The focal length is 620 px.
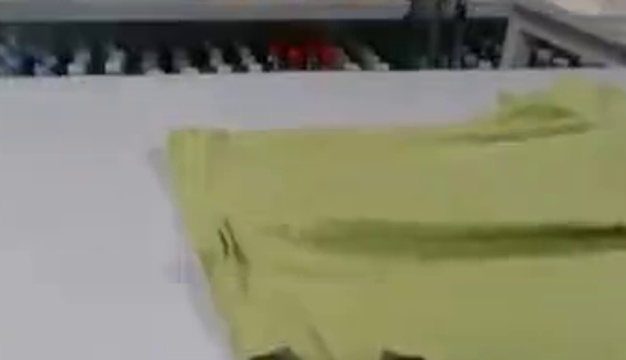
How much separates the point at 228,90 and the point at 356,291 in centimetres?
30.6

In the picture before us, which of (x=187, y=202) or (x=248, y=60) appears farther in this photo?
(x=248, y=60)

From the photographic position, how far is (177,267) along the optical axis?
30.4 centimetres

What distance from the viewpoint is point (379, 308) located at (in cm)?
28.2

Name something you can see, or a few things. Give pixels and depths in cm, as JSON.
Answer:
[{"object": "shirt", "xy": [524, 241], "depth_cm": 34.2}]

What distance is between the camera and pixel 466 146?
0.464 meters

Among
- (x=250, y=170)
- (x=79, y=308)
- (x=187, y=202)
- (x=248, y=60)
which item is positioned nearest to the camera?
(x=79, y=308)

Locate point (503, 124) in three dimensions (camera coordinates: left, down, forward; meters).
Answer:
(-0.155, -0.045, 0.507)

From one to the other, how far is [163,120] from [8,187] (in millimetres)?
142

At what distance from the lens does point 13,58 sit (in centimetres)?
133.9

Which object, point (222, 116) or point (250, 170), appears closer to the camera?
point (250, 170)

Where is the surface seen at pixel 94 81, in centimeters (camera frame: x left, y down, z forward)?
(19.6, -8.8, 55.2)

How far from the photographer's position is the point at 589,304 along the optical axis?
294 mm

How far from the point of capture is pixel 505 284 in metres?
0.306

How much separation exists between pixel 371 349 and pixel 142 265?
4.86 inches

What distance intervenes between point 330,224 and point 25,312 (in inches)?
6.22

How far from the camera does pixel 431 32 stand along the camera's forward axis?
1302mm

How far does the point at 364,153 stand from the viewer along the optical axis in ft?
1.444
